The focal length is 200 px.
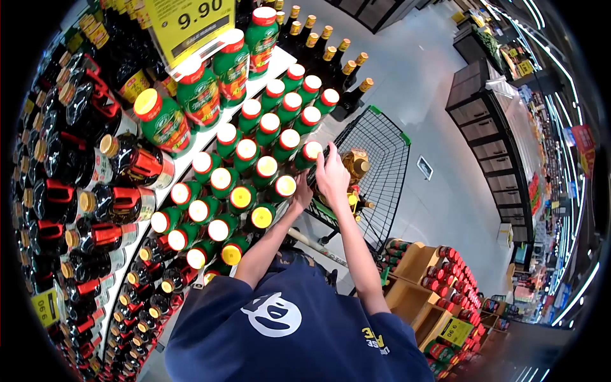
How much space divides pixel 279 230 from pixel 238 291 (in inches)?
9.72

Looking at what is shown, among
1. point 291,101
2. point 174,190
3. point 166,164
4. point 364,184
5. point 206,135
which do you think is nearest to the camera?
point 166,164

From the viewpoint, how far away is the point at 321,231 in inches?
64.41

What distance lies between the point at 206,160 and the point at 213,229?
173 mm

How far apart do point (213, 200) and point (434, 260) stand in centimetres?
148.0

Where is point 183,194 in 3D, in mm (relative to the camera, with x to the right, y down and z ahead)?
(-315, 9, 416)

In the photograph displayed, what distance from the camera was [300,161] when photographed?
22.21 inches

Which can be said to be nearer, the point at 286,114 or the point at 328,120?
the point at 286,114

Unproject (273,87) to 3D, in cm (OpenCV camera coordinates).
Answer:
(-10.6, -30.1, 50.6)

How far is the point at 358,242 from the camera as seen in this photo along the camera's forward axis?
1.449 feet

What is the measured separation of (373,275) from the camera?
0.412 metres

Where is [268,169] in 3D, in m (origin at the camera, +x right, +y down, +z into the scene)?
(-0.105, -0.052, 0.480)

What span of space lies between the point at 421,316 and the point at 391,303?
11.85 inches

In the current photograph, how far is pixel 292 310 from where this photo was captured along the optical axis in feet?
0.856

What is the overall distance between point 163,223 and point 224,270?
209mm

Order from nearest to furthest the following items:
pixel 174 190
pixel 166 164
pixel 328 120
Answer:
pixel 166 164
pixel 174 190
pixel 328 120

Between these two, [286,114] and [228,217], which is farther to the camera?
[286,114]

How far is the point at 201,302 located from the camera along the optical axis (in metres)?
0.237

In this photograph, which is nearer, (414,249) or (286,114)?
(286,114)

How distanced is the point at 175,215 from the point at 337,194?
44.2 centimetres

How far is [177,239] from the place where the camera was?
0.400m

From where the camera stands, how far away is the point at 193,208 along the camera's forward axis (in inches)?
16.67

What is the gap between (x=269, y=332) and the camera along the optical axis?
0.207 metres
